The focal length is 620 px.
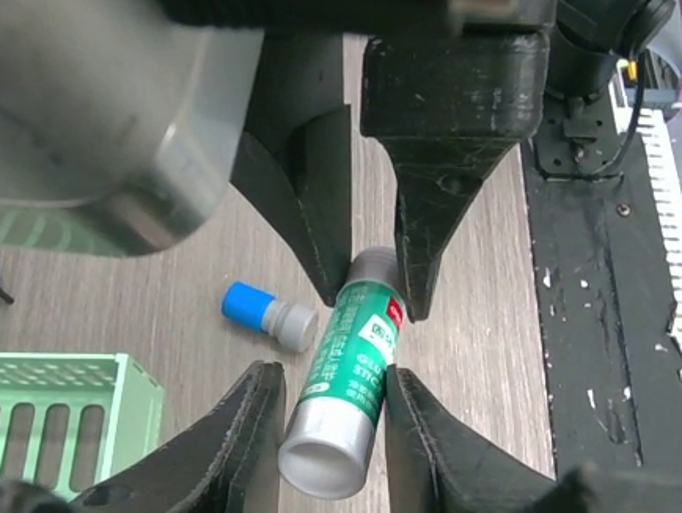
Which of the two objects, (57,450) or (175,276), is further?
(175,276)

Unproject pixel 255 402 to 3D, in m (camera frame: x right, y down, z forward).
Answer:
(-0.016, 0.027, 0.113)

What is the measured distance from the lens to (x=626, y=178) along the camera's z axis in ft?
1.67

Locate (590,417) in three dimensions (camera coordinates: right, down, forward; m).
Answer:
(0.175, 0.113, 0.423)

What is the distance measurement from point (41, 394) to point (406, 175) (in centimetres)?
38.5

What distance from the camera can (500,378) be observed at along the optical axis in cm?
43.4

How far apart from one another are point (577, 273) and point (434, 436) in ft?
1.35

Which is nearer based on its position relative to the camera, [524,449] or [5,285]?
[524,449]

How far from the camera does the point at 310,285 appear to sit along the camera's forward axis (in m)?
0.46

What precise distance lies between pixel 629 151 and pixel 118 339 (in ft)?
1.42

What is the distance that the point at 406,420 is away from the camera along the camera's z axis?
0.341 ft

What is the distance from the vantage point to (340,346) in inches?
5.79

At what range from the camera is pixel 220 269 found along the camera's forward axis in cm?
46.5

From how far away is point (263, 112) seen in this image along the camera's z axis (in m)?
0.12

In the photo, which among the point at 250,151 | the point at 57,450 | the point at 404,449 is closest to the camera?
the point at 404,449

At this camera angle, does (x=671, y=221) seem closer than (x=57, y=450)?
No

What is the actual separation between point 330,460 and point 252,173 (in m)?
0.06

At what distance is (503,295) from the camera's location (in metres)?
0.46

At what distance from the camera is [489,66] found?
3.07 inches

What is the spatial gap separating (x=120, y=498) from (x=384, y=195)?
43.7cm

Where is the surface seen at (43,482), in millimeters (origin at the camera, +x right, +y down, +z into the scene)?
(-196, 148, 393)

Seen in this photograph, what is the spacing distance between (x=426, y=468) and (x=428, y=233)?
65 millimetres

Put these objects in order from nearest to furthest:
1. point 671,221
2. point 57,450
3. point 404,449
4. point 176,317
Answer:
point 404,449
point 57,450
point 176,317
point 671,221
